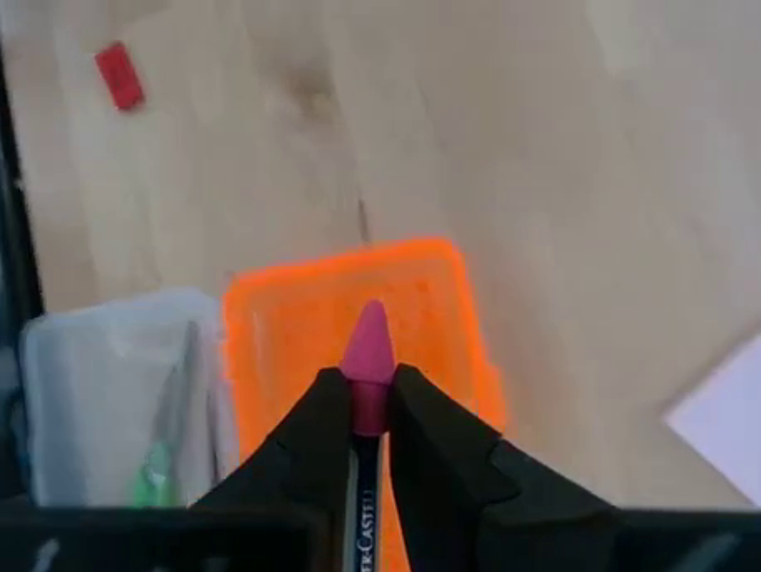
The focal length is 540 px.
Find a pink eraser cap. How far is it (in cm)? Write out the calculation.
Location: (369, 366)
Edge pixels: (339, 368), (394, 368)
Size in the image = 394 - 339 = 55 px
Actual size: about 1.1 cm
Depth = focal length * actual size / size in the image = 540 * 1.1 / 55 = 10.8 cm
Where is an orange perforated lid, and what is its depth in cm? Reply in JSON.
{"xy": [294, 305], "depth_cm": 32.1}
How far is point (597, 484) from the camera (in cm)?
27.8
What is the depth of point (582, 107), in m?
0.287
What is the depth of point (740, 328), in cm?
26.4
